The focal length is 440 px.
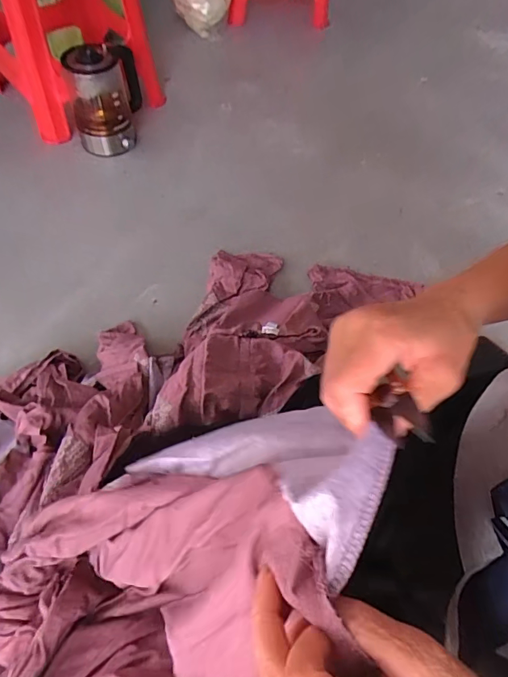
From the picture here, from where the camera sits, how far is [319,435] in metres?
0.297

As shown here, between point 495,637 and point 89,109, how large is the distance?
1.095m

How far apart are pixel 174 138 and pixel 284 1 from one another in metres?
0.592

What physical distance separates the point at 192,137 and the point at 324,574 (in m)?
1.132

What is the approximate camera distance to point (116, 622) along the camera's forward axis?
0.369 m

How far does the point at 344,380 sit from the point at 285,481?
68 millimetres

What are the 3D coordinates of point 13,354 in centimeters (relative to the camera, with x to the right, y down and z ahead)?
(-42.3, 2.8, 77.9)

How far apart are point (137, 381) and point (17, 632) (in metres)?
0.307

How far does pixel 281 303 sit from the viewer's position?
2.595ft

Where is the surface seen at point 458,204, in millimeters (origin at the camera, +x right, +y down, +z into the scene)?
(485, -319, 1049)

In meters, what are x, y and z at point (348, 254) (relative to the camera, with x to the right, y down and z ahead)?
(0.215, -0.193, 1.010)

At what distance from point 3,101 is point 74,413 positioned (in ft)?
3.152

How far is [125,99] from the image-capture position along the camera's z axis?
3.195 ft

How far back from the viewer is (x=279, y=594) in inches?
8.57

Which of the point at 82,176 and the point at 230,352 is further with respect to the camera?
the point at 82,176

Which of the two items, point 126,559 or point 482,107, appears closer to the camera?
point 126,559

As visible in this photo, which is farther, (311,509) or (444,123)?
(444,123)

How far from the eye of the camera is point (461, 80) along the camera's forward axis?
120.8 centimetres

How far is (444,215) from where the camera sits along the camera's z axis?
1037 millimetres

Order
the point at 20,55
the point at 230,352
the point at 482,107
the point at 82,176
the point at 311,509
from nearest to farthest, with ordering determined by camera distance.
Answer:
1. the point at 311,509
2. the point at 230,352
3. the point at 20,55
4. the point at 82,176
5. the point at 482,107

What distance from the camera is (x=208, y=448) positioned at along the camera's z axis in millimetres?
340

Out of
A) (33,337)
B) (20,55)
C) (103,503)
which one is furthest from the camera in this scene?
(20,55)

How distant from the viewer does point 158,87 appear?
113.2 cm
